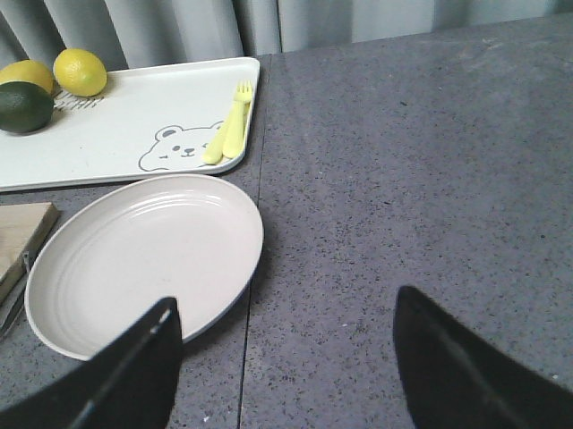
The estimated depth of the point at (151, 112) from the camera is 60cm.
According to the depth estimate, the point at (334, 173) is 45cm from the camera.
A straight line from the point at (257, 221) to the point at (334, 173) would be 11cm long.
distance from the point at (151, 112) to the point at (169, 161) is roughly 13cm
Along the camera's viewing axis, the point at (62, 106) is 64cm out.
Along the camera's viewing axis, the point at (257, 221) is 38cm out.
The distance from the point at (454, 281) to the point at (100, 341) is 27cm.
